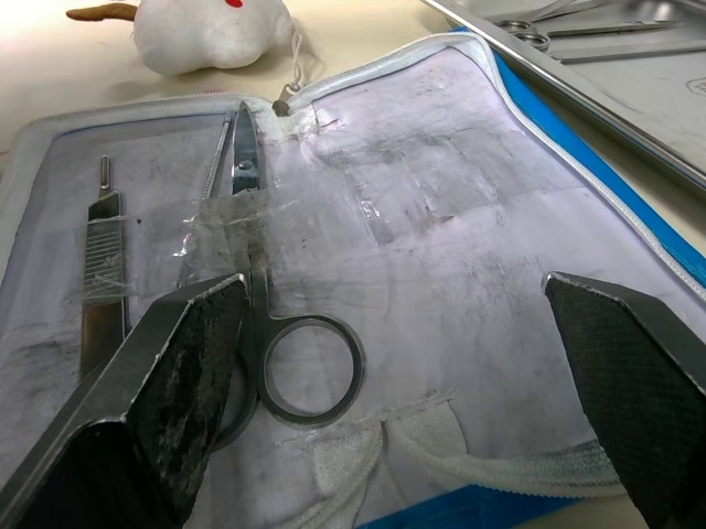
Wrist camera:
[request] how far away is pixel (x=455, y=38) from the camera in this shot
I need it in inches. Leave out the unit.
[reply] 6.9
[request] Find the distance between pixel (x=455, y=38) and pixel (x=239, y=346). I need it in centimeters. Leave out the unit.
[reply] 15.2
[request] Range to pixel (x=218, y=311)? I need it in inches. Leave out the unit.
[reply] 3.7
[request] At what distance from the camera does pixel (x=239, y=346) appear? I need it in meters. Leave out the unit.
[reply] 0.096
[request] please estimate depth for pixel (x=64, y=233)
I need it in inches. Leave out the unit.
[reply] 4.6
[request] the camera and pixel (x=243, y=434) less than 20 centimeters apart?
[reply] yes
